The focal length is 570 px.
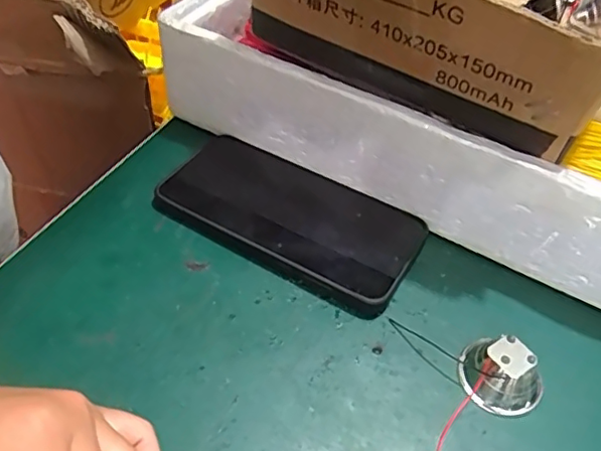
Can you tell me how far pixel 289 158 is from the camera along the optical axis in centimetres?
39.6

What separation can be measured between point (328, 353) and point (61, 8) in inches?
13.98

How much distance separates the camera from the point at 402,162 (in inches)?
13.68

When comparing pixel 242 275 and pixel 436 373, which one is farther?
pixel 242 275

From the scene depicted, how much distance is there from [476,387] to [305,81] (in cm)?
20.0

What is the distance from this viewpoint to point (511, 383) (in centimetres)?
29.2

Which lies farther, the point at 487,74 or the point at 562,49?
the point at 487,74

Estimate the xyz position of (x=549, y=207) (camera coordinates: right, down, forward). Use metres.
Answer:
(0.136, -0.010, 0.314)

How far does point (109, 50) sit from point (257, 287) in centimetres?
27.3

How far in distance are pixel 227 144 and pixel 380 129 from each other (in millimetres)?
125

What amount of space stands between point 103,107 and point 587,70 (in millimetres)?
407

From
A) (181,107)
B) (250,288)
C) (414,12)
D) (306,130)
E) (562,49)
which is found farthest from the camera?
(181,107)

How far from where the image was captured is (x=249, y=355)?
1.007 ft

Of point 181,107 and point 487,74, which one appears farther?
point 181,107

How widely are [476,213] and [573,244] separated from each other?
5.5 centimetres

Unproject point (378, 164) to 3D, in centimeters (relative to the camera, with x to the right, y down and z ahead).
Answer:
(4.9, -3.8, 35.9)

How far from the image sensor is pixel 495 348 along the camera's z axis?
0.958 feet

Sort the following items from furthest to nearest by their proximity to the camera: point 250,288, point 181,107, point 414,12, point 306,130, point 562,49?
point 181,107 → point 306,130 → point 250,288 → point 414,12 → point 562,49

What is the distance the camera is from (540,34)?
260 mm

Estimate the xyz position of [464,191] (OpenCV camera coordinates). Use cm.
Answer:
(9.6, -2.0, 33.7)

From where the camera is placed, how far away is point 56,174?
631 millimetres

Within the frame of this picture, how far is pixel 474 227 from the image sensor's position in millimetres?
349

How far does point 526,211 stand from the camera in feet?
1.061
